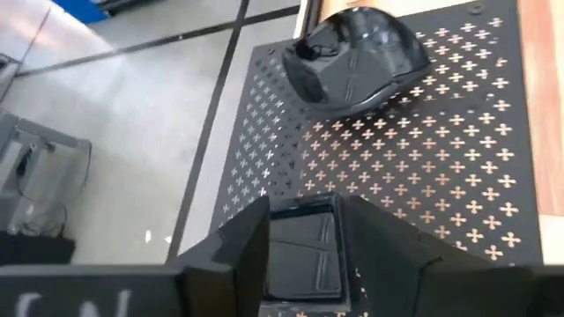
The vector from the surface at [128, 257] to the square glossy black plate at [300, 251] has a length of 174 cm.
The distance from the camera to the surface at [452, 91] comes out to 18 cm.
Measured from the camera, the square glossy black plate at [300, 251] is 18 cm away.
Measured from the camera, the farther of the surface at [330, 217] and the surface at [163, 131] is the surface at [163, 131].
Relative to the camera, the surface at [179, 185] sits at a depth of 162 cm.
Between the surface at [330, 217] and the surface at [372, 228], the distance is 10 cm.
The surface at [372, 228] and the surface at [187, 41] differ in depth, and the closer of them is the surface at [372, 228].
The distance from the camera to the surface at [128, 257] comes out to 159 cm.
